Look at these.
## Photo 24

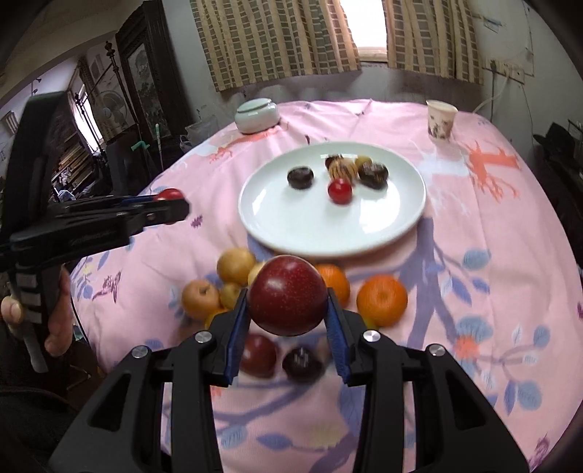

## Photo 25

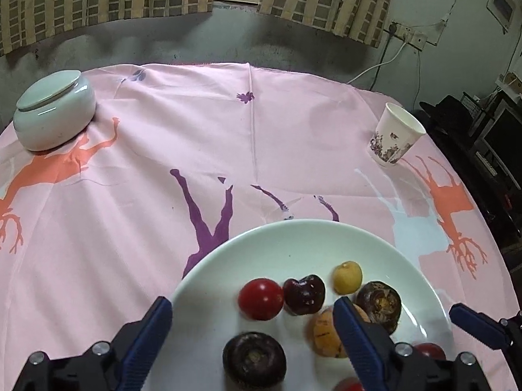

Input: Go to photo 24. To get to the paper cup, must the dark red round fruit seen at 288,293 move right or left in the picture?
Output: Right
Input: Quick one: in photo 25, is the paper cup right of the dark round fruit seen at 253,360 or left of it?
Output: Right
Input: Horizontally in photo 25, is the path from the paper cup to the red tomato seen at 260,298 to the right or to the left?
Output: Left
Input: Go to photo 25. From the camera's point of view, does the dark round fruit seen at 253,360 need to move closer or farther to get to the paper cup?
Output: Farther
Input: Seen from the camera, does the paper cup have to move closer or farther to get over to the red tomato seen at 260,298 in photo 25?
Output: Closer
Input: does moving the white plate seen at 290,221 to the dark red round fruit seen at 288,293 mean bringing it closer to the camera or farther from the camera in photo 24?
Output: Closer
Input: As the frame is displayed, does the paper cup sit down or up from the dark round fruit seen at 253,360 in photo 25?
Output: Up
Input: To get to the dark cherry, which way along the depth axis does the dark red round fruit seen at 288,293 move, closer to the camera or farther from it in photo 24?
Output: Farther
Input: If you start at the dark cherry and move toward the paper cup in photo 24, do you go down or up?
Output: Up
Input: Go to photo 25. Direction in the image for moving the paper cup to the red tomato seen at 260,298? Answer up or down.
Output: Down
